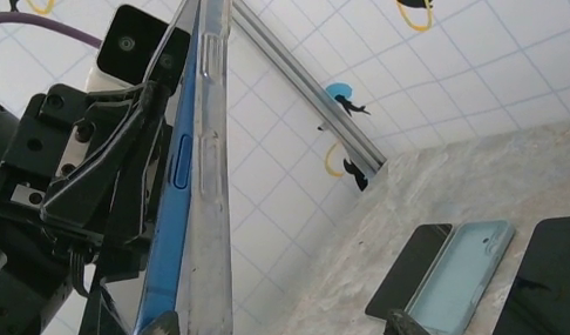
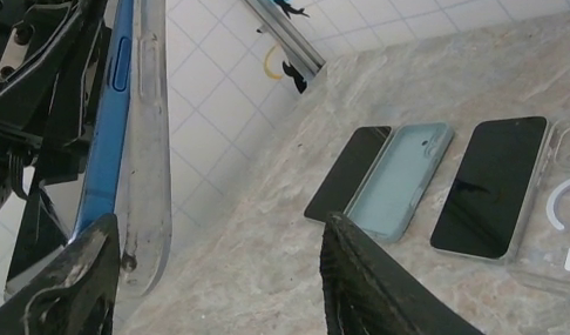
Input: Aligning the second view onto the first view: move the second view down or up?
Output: down
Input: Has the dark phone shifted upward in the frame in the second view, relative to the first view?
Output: yes
